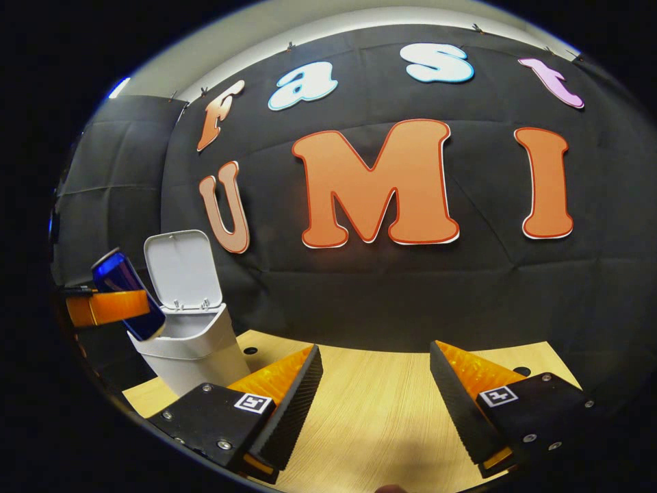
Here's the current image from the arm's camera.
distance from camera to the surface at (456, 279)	420 mm.
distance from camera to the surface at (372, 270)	496 mm.
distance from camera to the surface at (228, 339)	381 mm.
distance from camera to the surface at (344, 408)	360 mm.
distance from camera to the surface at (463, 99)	310 mm.
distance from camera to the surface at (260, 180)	576 mm.
